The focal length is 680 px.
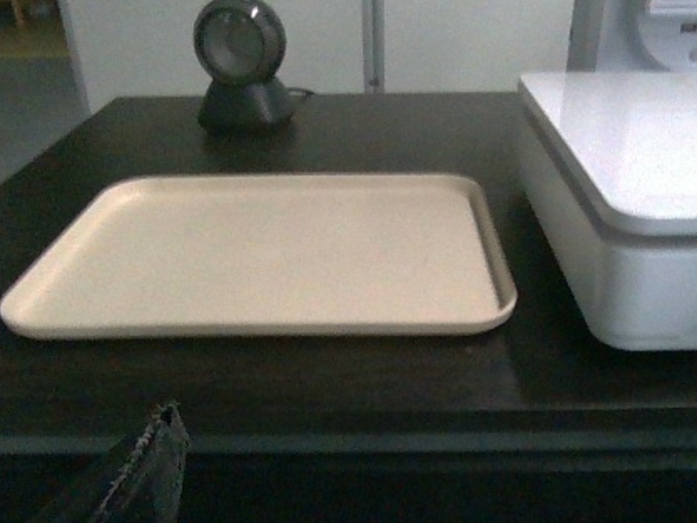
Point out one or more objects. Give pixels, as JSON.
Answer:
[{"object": "scale", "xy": [682, 152]}]

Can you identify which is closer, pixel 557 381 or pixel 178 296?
pixel 557 381

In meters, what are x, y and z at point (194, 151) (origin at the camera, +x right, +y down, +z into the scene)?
(-0.149, -0.108, 0.673)

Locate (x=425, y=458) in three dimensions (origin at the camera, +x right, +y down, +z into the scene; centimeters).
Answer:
(3.9, 10.0, 33.4)

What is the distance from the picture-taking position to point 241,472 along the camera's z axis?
337 millimetres

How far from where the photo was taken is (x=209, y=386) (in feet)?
1.155

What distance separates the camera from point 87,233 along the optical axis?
50.8 centimetres

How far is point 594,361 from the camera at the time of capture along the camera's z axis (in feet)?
1.144

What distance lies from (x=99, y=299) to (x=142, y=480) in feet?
1.206

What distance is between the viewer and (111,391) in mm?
355

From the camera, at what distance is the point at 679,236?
1.014ft

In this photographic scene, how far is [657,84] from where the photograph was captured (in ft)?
1.651

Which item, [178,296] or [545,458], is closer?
[545,458]

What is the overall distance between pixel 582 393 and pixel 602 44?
402 millimetres

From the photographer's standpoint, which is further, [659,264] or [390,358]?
[390,358]

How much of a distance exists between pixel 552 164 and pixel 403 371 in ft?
0.558

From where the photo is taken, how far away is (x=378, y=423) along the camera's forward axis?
1.081 feet

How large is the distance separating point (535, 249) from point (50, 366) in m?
0.311
